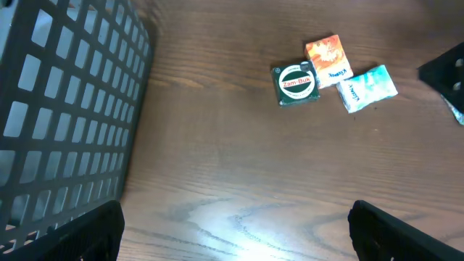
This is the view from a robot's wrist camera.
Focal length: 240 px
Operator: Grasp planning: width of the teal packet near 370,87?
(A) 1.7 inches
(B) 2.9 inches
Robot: A
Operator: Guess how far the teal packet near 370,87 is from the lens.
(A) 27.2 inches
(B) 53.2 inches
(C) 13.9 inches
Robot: C
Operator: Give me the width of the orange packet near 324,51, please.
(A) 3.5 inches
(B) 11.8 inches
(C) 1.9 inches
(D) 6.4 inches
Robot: C
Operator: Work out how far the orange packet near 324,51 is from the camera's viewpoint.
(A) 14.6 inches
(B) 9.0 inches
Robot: A
